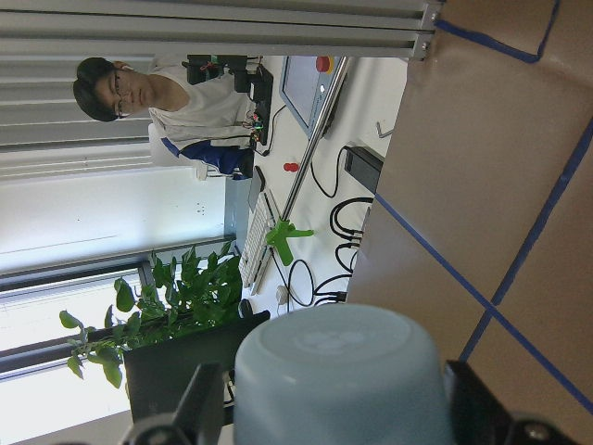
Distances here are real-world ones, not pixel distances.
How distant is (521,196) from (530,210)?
0.057 feet

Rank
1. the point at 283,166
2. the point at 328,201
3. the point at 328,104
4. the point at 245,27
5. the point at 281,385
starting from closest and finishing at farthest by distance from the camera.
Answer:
the point at 281,385
the point at 245,27
the point at 328,104
the point at 328,201
the point at 283,166

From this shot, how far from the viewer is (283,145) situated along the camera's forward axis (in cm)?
109.5

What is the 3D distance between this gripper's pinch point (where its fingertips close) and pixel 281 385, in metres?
0.061

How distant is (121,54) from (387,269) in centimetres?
45.1

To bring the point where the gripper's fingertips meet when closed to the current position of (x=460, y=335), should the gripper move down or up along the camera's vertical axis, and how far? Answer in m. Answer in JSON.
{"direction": "down", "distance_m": 0.081}

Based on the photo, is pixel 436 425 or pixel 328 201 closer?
pixel 436 425

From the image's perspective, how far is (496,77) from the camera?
0.427 meters

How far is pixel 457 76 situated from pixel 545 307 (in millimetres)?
257

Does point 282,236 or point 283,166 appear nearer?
point 282,236

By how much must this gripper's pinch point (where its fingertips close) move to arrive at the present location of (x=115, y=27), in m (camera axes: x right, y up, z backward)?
(-0.165, 0.219, -0.194)

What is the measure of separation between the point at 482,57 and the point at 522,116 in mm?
77

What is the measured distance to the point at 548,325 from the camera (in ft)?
1.364

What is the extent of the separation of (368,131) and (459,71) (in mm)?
295

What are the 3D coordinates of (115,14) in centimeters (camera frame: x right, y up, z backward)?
(-15.2, 16.8, -34.9)

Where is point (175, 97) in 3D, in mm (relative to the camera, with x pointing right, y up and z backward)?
(-422, 409, -1436)

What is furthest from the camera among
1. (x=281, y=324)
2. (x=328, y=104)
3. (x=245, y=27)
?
(x=328, y=104)

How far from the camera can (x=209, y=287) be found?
2954 mm

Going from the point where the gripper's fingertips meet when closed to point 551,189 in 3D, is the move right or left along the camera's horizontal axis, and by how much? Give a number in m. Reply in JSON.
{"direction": "right", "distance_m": 0.219}

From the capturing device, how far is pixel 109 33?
0.358m

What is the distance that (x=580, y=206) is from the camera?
370 millimetres

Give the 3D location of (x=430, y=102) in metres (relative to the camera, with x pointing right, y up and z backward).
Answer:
(0.154, 0.140, -0.511)

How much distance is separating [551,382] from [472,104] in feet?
0.964

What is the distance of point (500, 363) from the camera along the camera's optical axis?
47.5 centimetres

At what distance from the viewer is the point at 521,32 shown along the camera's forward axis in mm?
395

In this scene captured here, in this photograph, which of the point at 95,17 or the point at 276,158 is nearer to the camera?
the point at 95,17

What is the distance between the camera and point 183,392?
3.273 ft
